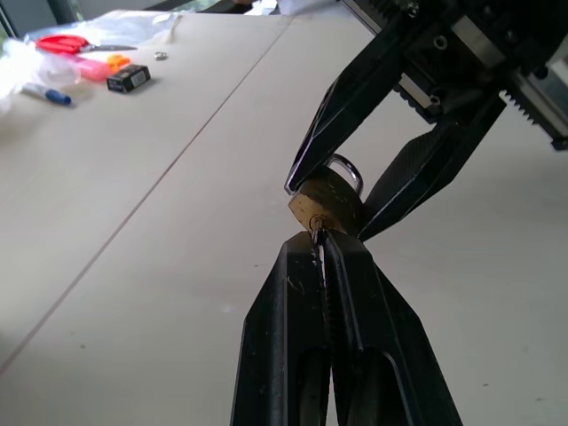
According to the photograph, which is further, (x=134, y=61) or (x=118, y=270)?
(x=134, y=61)

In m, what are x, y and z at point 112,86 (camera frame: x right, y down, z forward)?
(-0.205, -0.156, 0.417)

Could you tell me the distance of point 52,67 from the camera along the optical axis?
1.474ft

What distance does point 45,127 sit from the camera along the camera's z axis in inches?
14.38

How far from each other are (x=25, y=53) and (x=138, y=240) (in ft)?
1.380

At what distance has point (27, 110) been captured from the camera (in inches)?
15.55

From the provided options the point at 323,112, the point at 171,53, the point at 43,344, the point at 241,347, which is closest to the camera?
the point at 241,347

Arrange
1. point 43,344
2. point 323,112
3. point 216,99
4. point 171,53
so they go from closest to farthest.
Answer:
point 323,112
point 43,344
point 216,99
point 171,53

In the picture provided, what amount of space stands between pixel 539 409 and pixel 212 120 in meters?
0.324

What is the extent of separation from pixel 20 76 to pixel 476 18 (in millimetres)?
533

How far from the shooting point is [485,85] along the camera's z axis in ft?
0.391

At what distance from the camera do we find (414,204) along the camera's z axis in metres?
0.110

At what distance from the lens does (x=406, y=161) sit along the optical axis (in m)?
0.123

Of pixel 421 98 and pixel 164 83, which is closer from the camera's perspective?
pixel 421 98

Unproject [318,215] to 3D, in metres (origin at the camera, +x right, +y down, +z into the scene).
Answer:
(0.011, 0.000, 0.108)

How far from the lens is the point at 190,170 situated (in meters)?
0.290

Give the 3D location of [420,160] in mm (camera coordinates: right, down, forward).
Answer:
(46, -19, 115)

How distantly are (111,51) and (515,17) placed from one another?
0.551 m

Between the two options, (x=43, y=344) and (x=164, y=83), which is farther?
(x=164, y=83)

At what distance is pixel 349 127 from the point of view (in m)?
0.115

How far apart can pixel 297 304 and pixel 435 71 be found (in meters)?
0.105

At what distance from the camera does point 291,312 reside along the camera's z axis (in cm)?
6.3

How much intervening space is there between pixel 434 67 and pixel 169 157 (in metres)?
0.237
